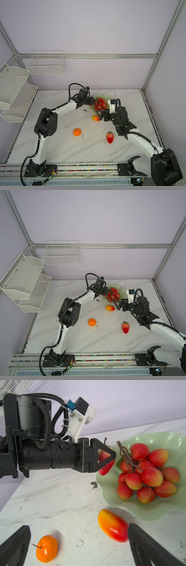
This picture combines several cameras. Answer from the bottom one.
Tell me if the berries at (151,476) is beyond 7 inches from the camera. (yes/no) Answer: Yes
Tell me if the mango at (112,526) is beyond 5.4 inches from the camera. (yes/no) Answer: Yes
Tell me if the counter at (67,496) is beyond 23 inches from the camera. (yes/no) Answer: No
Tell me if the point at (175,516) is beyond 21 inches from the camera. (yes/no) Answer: No
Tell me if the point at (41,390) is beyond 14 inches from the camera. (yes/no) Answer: Yes
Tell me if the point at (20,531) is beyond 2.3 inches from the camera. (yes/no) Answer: Yes
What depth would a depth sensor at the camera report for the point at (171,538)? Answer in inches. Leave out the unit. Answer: 9.0
